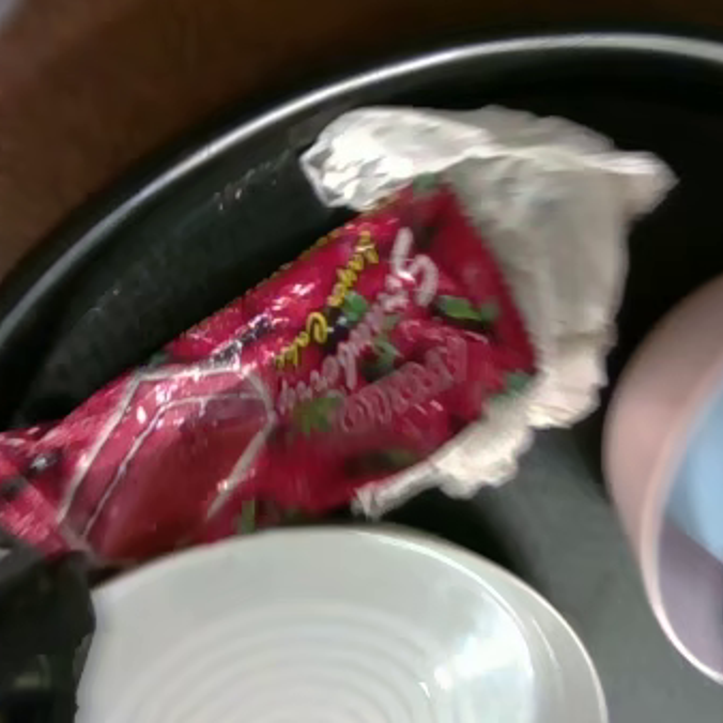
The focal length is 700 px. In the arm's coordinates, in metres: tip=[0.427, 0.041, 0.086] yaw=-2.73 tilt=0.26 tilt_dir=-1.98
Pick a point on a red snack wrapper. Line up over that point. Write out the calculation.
Red snack wrapper: pixel (324, 381)
Where the gripper would land: (356, 407)
Error right in the image ≈ -0.007 m
Error up in the image ≈ 0.005 m
Image right, in the arm's axes = (cos(yaw), sin(yaw)) = (cos(-2.73), sin(-2.73)) = (-0.916, -0.400)
Image up, in the arm's axes = (-sin(yaw), cos(yaw)) = (0.400, -0.916)
Move = error right × image right + error up × image up = -0.007 × (-0.916, -0.400) + 0.005 × (0.400, -0.916) = (0.008, -0.002) m
New position = tip + move = (0.427, 0.041) + (0.008, -0.002) = (0.435, 0.039) m
Distance to move = √(0.008² + (-0.002)²) = 0.008 m
Already lined up (within 0.02 m)? 0.008 < 0.02, so yes
